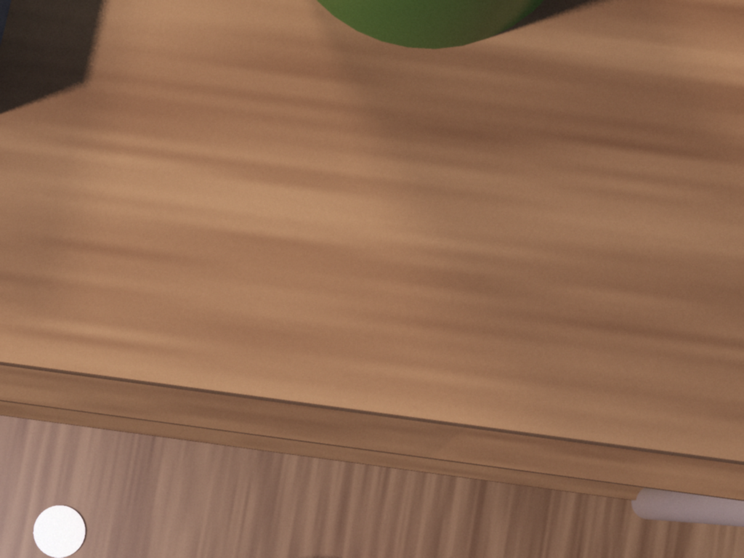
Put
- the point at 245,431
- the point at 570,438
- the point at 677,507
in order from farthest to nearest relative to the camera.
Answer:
the point at 677,507 > the point at 245,431 > the point at 570,438

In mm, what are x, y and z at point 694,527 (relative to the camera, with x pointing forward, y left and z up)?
(893, -159, -122)

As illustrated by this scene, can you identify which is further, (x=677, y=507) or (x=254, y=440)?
(x=254, y=440)

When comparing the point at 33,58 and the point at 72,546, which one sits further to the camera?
the point at 72,546

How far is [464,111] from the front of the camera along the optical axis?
0.348 metres

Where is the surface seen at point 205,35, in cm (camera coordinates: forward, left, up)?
(34.9, 3.2, 4.7)

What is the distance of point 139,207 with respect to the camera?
1.132 ft

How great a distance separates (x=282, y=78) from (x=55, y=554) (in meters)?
0.584

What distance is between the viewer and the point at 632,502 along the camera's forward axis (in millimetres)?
891

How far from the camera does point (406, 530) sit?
35.14 inches

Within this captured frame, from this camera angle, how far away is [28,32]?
0.349m

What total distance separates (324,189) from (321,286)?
0.061 feet

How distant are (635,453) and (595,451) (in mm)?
13

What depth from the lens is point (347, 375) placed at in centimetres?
34.1

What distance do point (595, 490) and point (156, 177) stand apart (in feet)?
1.864

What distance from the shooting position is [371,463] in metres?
0.882

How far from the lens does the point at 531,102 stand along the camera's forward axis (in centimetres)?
34.8
